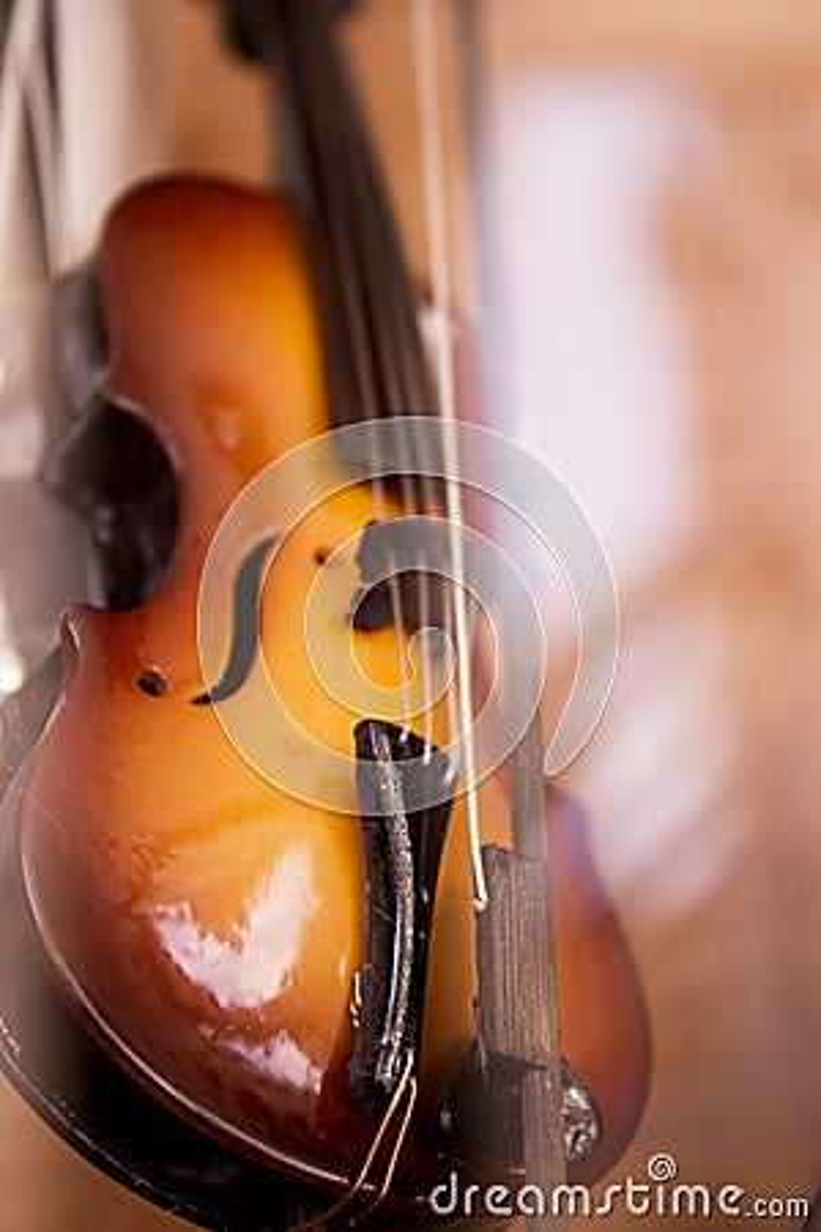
Input: What's the distance from my viewpoint to point <584, 688>? Use m. A rough figure will do. Just the number.
Output: 0.20
Input: What's the distance from my viewpoint to the violin body? Use m. A rough figure will do. Just the number.
Output: 0.18
Input: What's the distance from my viewpoint to point <674, 187>? Use m. A rough figure will do. Just the number.
Output: 0.27
